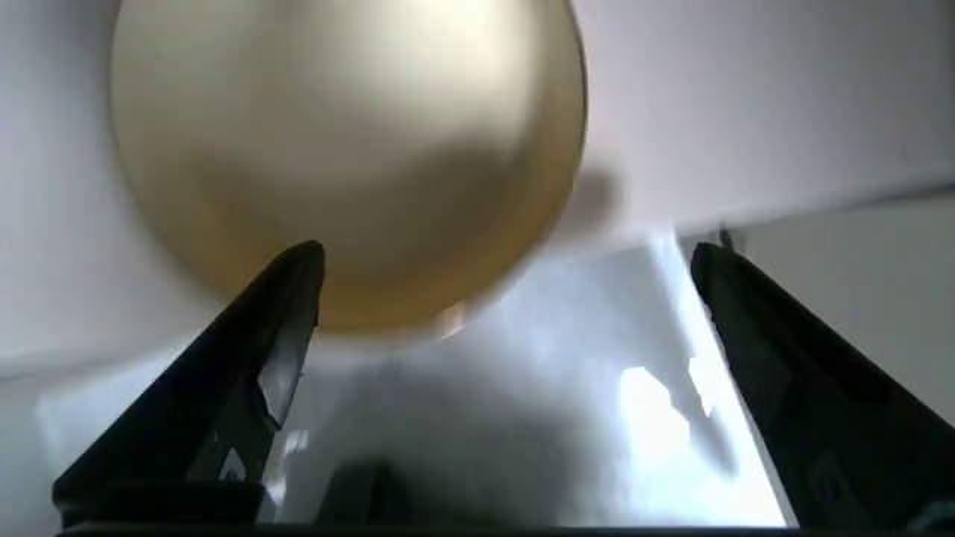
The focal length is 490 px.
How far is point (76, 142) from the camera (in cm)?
19.3
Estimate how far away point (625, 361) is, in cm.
56.8
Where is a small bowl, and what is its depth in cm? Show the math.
Position in the image: (343, 134)
Endpoints: (123, 167), (578, 167)
Apparent size = 578 − 123 = 455 px
Actual size ≈ 15.8 cm
Distance from the camera = focal length × actual size / apparent size = 490 × 15.8 / 455 = 17.0 cm
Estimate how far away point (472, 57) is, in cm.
17.6
